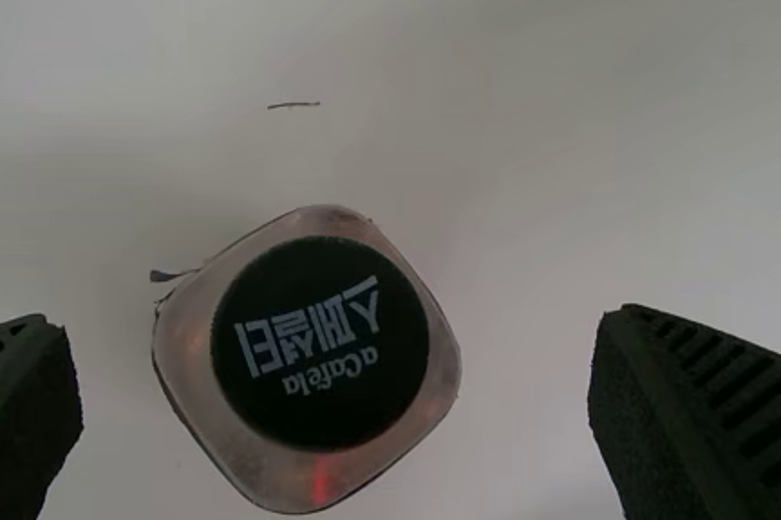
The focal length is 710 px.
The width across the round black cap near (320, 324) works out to 4 centimetres.
